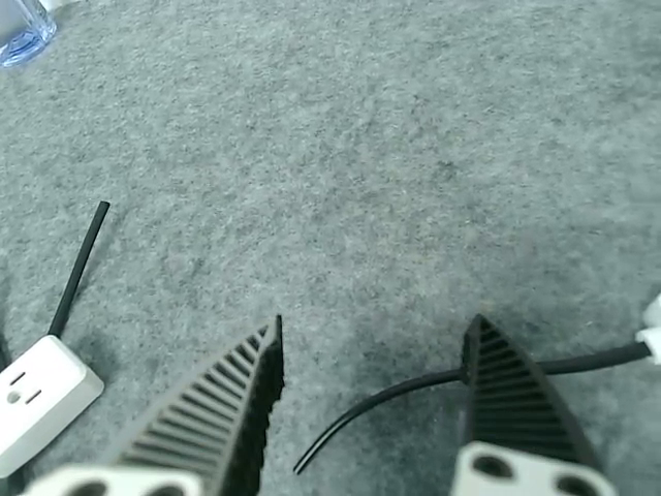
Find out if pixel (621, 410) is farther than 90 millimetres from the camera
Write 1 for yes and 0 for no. 1
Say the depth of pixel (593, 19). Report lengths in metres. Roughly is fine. 0.25
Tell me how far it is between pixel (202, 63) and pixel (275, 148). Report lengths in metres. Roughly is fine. 0.10
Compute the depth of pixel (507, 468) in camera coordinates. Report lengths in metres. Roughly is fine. 0.08
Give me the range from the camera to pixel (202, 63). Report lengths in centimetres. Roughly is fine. 31
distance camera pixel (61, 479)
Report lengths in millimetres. 72
